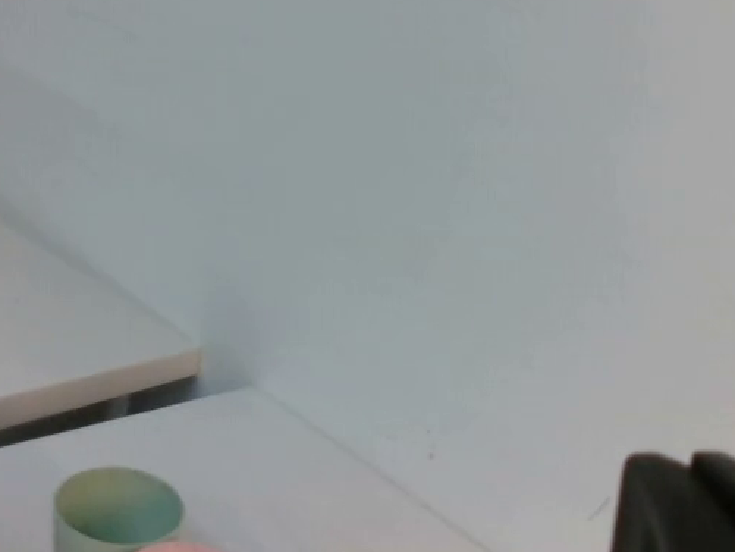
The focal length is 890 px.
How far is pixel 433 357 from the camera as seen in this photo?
74.7 cm

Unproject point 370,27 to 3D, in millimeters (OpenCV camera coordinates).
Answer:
(2, -206, 739)

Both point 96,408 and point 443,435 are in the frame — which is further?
point 96,408

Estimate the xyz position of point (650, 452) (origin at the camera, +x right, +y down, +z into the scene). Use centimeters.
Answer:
(19.6, 12.3, 63.2)

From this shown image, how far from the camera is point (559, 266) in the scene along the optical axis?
25.91 inches

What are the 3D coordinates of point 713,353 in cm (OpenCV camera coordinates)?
(22.5, 5.0, 59.4)

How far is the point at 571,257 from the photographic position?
65.1cm

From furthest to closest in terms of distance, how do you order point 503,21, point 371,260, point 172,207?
point 172,207 > point 371,260 > point 503,21

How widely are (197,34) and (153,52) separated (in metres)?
0.071

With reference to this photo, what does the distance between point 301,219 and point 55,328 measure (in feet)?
0.995

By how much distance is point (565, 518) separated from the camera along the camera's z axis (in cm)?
68.3

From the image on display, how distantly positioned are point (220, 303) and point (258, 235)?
96 millimetres

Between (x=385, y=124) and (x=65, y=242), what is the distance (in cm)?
50.9

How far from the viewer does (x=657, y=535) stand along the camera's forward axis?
9.9 centimetres

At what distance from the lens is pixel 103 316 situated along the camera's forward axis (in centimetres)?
97.3

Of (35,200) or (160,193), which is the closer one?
(160,193)

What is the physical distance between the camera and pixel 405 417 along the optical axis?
2.540 feet

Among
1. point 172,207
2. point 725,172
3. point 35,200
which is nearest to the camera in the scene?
point 725,172

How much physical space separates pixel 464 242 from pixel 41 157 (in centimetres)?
60.8

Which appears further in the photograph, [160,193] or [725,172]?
[160,193]

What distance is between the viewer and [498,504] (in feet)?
2.369

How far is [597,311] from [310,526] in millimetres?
279

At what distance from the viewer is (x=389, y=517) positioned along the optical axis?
0.741 meters
